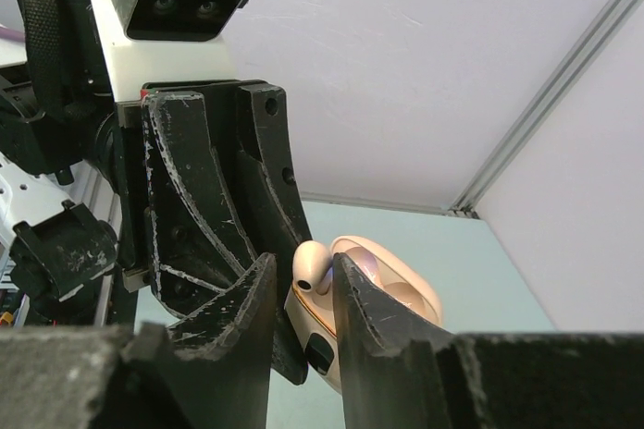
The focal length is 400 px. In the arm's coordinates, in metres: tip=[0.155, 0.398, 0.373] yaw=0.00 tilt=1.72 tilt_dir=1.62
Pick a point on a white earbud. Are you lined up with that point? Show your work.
White earbud: at (311, 257)
Going straight down, the gripper lands at: (303, 261)
Offset right in the image ≈ 0.001 m
Offset up in the image ≈ -0.003 m
Image right, in the arm's axes = (cos(yaw), sin(yaw)) = (cos(0.00), sin(0.00)) = (1.000, 0.000)
Image up, in the arm's axes = (-sin(yaw), cos(yaw)) = (0.000, 1.000)
Move = offset right · image right + offset up · image up = 0.001 · (1.000, 0.000) + (-0.003) · (0.000, 1.000) = (0.001, -0.003) m
Goal = tip + move = (0.155, 0.398) + (0.001, -0.003) = (0.156, 0.395) m
Length of the move = √(0.001² + (-0.003)²) = 0.003 m
Lined up (within 0.02 m)? 0.003 < 0.02, so yes
